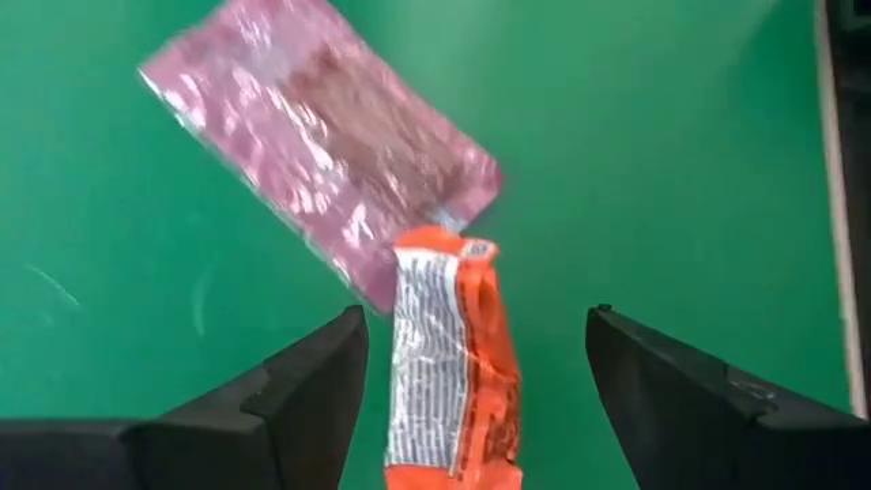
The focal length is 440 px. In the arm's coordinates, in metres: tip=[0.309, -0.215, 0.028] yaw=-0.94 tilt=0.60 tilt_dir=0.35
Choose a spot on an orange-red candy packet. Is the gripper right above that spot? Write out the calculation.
Orange-red candy packet: at (449, 374)
Going straight down, the gripper lands at: (469, 328)
Gap right in the picture ≈ -0.004 m
Gap up in the picture ≈ -0.013 m
Picture right, in the arm's axes = (cos(yaw), sin(yaw)) = (cos(-0.94), sin(-0.94)) = (0.590, -0.808)
Picture up, in the arm's axes = (-sin(yaw), cos(yaw)) = (0.808, 0.590)
Move = gap right × picture right + gap up × picture up = -0.004 × (0.590, -0.808) + (-0.013) × (0.808, 0.590) = (-0.013, -0.004) m
New position = tip + move = (0.309, -0.215) + (-0.013, -0.004) = (0.296, -0.219) m
Distance to move = √((-0.013)² + (-0.004)²) = 0.014 m
Lined up (within 0.02 m)? 0.014 < 0.02, so yes
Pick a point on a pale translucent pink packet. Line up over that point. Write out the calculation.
Pale translucent pink packet: at (320, 150)
Going straight down, the gripper lands at: (469, 328)
Gap right in the picture ≈ -0.044 m
Gap up in the picture ≈ 0.058 m
Picture right, in the arm's axes = (cos(yaw), sin(yaw)) = (cos(-0.94), sin(-0.94)) = (0.590, -0.808)
Picture up, in the arm's axes = (-sin(yaw), cos(yaw)) = (0.808, 0.590)
Move = gap right × picture right + gap up × picture up = -0.044 × (0.590, -0.808) + 0.058 × (0.808, 0.590) = (0.021, 0.070) m
New position = tip + move = (0.309, -0.215) + (0.021, 0.070) = (0.330, -0.145) m
Distance to move = √(0.021² + 0.070²) = 0.073 m
Lined up before the move (within 0.02 m)? 0.073 ≥ 0.02, so no
